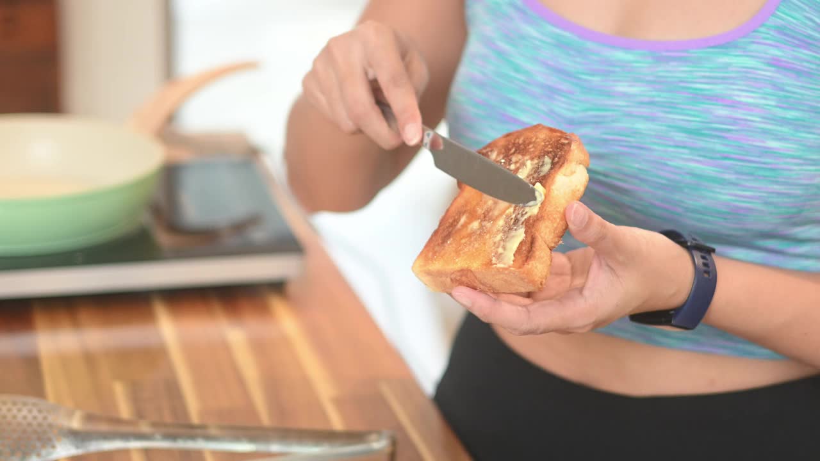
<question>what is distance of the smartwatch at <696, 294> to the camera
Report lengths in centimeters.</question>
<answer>76.5</answer>
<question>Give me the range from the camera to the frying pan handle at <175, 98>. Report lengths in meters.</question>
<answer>1.350</answer>
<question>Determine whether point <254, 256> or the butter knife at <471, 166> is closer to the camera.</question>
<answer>butter knife at <471, 166></answer>
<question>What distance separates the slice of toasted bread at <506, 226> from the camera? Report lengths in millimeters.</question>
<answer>775</answer>
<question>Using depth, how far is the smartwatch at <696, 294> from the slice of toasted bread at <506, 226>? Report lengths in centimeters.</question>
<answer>12.2</answer>
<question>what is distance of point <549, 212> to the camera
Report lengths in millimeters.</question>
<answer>753</answer>
